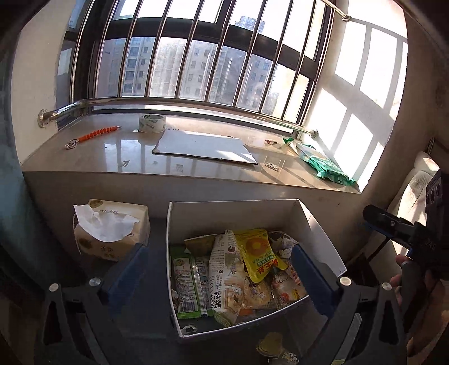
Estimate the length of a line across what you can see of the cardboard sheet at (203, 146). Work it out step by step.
True size ≈ 27.5 cm
Edge pixels: (158, 141), (249, 151)
Apparent size = √((249 − 158)² + (151 − 141)²) = 92 px
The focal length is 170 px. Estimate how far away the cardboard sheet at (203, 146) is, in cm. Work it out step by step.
Distance from the camera = focal length × true size / apparent size = 170 × 27.5 / 92 = 50.8 cm
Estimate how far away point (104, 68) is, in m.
0.47
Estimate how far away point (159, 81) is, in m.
0.56
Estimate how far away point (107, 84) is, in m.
0.52
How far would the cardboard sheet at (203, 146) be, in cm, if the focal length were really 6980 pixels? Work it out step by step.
Distance from the camera = focal length × true size / apparent size = 6980 × 27.5 / 92 = 2086.4 cm
